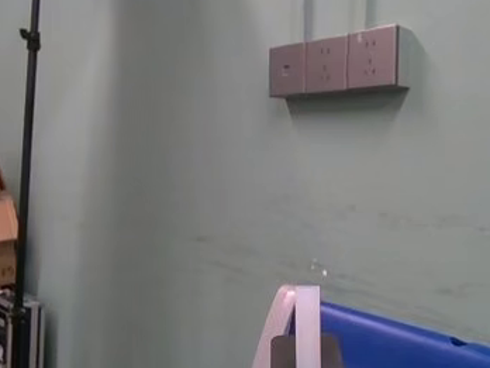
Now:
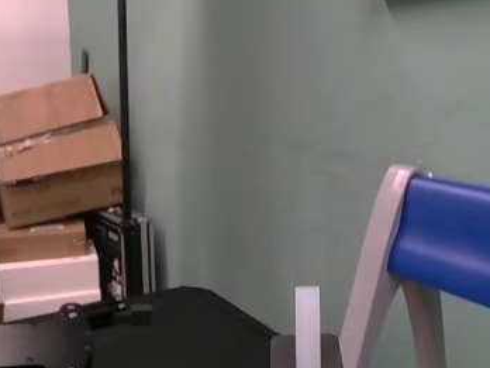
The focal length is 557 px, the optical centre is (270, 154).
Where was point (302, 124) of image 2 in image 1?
[205, 215]
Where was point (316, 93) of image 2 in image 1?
[220, 186]
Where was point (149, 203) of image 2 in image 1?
[43, 286]
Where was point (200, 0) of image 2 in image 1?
[111, 85]
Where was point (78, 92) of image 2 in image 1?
out of view
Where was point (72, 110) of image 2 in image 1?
out of view
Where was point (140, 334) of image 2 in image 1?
out of view
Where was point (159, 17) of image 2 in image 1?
[68, 97]
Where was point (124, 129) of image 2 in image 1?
[22, 212]
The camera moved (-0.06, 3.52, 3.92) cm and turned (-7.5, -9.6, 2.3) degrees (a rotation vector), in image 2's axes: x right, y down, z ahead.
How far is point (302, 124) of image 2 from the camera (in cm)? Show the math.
Match in image 1: (205, 215)
Lens distortion: small
Corrected for the turn = (205, 215) rotated by (7.5, 9.6, -2.3) degrees = (300, 142)
Parallax in y = 142 − 124 = 18 px
Pixels from centre = 142 − 154 = -12 px
Depth = (focal length × move down − pixels from centre × move ahead) ÷ parallax = (557 × 3.52 − (-12) × 3.92) ÷ 18 = (1960.64 − (-47.04)) ÷ 18 = 2007.68 ÷ 18 = 111.5 cm
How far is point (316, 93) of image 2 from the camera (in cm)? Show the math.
Match in image 1: (220, 186)
Lens distortion: small
Corrected for the turn = (220, 186) rotated by (7.5, 9.6, -2.3) degrees = (314, 113)
Parallax in y = 113 − 93 = 20 px
Pixels from centre = 113 − 154 = -41 px
Depth = (focal length × move down − pixels from centre × move ahead) ÷ parallax = (557 × 3.52 − (-41) × 3.92) ÷ 20 = (1960.64 − (-160.72)) ÷ 20 = 2121.36 ÷ 20 = 106.1 cm
